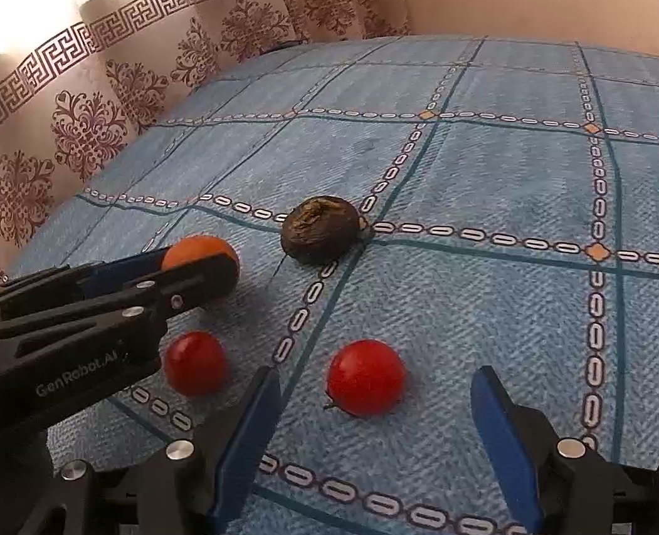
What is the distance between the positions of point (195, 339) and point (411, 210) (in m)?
0.128

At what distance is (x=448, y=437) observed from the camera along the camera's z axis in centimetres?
11.9

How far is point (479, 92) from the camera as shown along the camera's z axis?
11.10 inches

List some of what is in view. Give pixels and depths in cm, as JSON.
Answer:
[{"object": "red tomato", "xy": [365, 378], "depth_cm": 12.5}]

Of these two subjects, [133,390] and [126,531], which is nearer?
[126,531]

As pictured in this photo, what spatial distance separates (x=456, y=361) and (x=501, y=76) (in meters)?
0.287

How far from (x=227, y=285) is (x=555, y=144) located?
21.6 cm

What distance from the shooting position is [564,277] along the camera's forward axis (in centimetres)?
14.7

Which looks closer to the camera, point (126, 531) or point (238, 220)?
point (126, 531)

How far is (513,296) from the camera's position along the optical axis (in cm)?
14.9

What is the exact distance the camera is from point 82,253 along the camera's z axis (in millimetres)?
275

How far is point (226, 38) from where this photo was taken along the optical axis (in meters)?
0.595

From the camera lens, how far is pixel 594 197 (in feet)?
0.559

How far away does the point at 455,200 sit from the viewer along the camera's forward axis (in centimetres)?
20.1

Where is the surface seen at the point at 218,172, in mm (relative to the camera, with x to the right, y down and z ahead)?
(-88, -74, 289)

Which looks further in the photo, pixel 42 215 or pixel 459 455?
pixel 42 215

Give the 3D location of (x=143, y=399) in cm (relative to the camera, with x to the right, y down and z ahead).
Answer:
(-9.3, 6.3, 16.5)

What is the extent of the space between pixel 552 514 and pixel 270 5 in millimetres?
742
